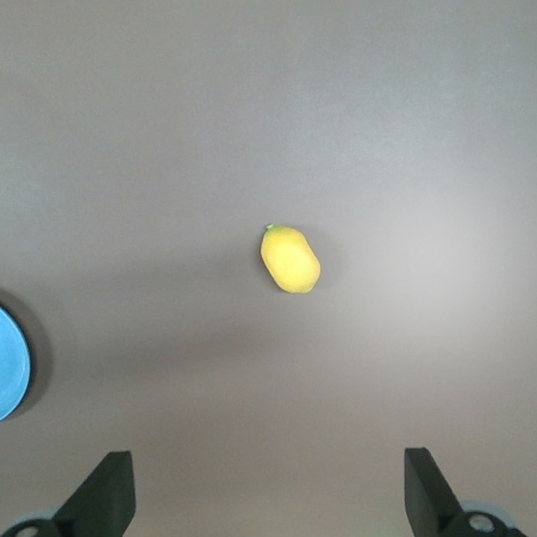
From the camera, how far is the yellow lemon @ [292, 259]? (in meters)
0.535 m

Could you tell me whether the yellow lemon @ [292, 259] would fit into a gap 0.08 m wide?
Yes

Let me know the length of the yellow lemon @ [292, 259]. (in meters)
0.094 m

